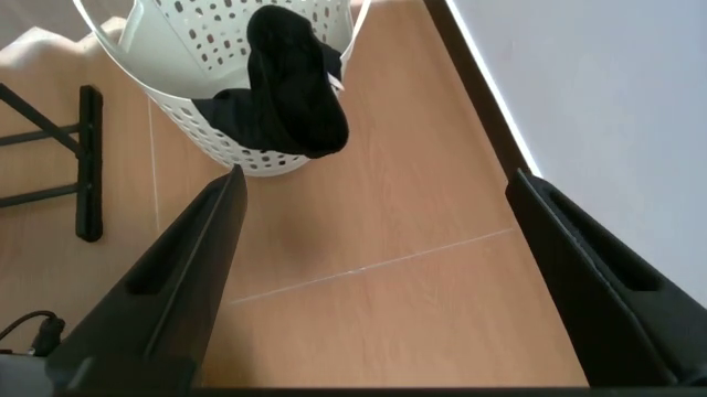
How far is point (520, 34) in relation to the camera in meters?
0.741

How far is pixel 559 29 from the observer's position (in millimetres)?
643

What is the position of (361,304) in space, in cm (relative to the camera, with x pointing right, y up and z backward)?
(1.8, -22.4, -74.8)

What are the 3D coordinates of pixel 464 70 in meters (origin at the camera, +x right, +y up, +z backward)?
(0.299, 0.342, -0.967)

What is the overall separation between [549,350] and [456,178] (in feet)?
1.363

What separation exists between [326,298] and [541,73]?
0.626 m

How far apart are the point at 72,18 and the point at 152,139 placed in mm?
378

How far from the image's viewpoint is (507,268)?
2.610ft

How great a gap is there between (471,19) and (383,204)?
51.6cm

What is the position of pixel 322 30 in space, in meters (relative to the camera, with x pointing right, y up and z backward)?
(-0.067, 0.360, -0.775)

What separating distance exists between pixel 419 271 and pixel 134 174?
2.249 ft

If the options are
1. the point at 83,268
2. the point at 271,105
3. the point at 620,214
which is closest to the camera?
the point at 271,105

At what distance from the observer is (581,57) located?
61.3 cm

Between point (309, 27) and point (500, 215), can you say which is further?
point (500, 215)

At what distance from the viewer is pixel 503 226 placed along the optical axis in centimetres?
83.4

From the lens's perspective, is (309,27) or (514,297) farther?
(514,297)

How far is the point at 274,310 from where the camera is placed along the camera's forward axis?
0.733 metres

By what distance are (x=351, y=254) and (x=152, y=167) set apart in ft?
1.664

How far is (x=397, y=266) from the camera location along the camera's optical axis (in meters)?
0.783

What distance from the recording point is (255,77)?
52.1cm

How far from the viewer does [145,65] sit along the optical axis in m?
0.649

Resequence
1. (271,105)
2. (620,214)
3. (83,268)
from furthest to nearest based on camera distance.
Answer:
1. (83,268)
2. (620,214)
3. (271,105)

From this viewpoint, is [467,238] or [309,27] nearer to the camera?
[309,27]
